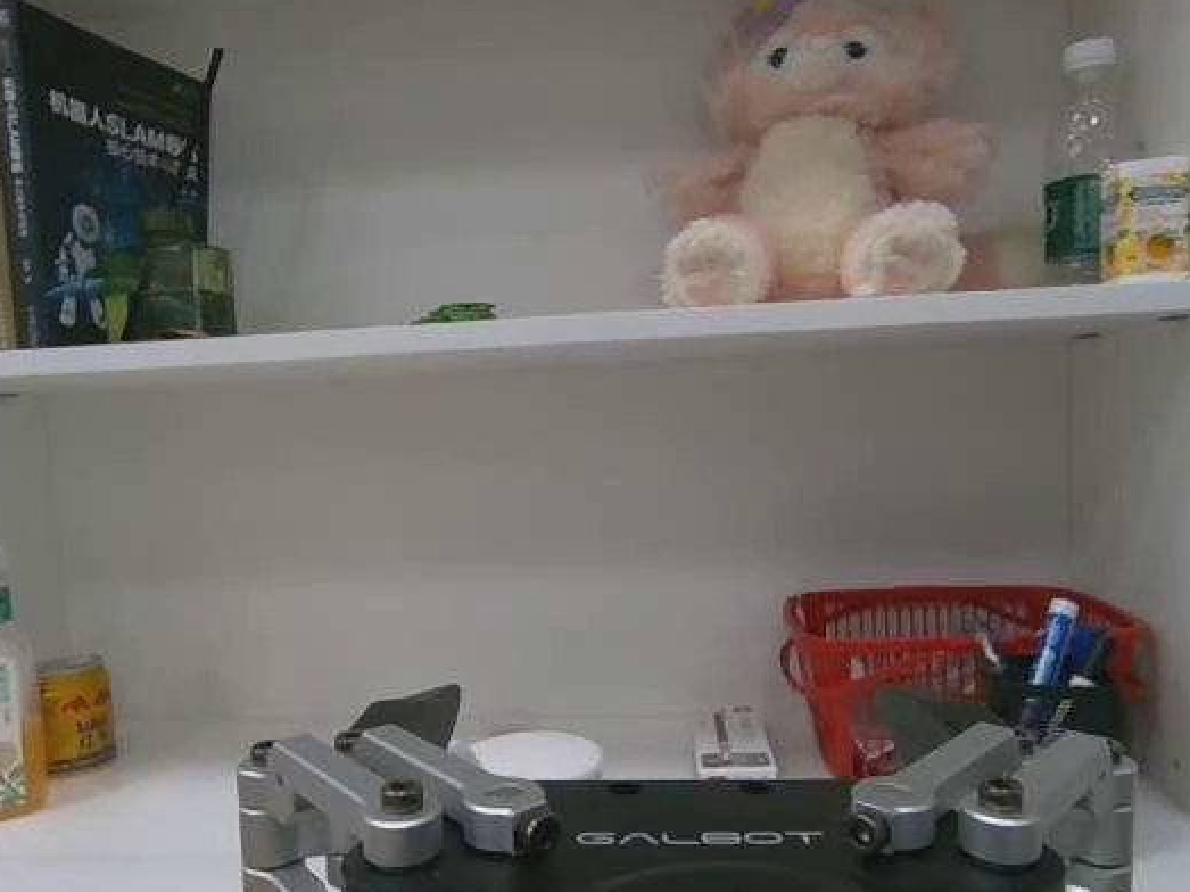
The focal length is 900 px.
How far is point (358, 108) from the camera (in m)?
0.812
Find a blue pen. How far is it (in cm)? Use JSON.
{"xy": [1050, 636], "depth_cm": 58.4}
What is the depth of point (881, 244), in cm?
56.5
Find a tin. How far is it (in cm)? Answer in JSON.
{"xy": [71, 711], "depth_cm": 74.2}
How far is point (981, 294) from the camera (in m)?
0.544
